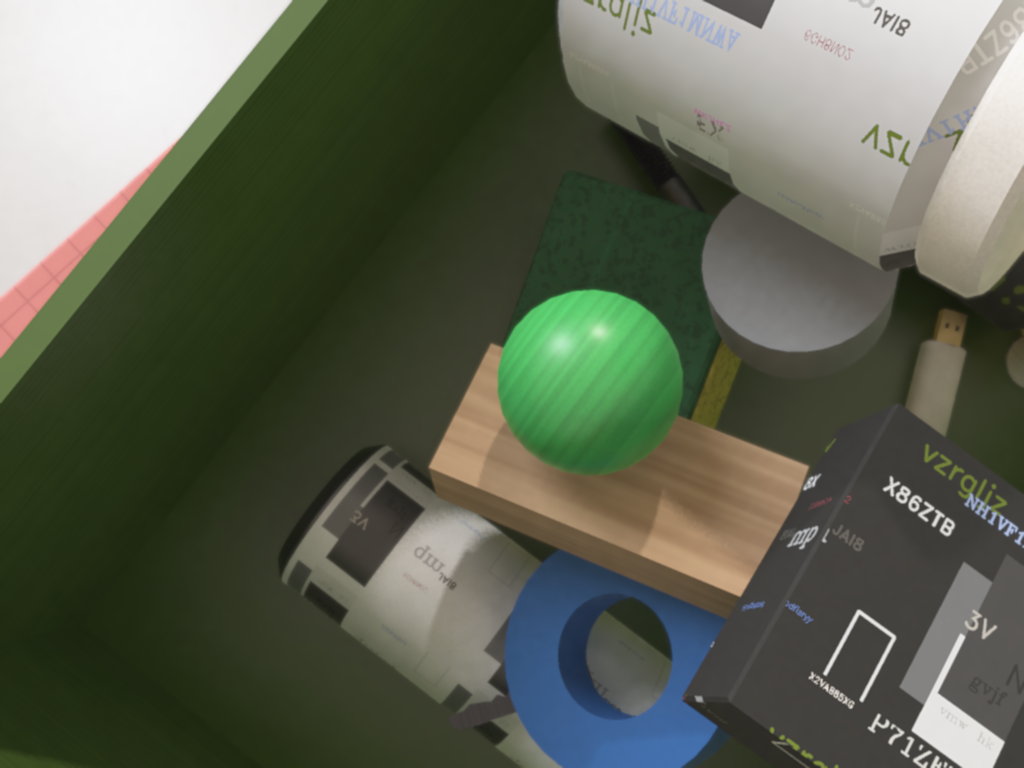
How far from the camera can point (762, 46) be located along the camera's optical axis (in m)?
0.231

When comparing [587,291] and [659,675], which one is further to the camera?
[659,675]

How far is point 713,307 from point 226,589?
195 millimetres

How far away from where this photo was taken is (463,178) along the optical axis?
404 mm

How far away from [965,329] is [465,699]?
21.3 centimetres

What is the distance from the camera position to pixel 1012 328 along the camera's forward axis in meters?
0.366

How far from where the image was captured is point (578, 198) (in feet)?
1.150

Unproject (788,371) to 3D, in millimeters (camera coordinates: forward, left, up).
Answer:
(303, -73, 3)

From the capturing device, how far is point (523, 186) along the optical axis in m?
0.404

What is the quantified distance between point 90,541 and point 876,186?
0.237 metres

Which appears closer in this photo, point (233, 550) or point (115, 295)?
point (115, 295)

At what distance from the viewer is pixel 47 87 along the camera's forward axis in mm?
1271

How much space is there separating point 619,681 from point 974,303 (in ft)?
0.544

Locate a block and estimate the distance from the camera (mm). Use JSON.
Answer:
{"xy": [635, 515], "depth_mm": 274}

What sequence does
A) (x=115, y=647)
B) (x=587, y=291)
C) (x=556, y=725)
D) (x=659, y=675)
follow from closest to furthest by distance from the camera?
(x=587, y=291) < (x=556, y=725) < (x=659, y=675) < (x=115, y=647)

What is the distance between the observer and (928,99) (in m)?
0.215

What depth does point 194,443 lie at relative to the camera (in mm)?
361

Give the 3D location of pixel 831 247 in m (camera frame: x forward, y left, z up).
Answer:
(0.291, -0.081, 0.035)
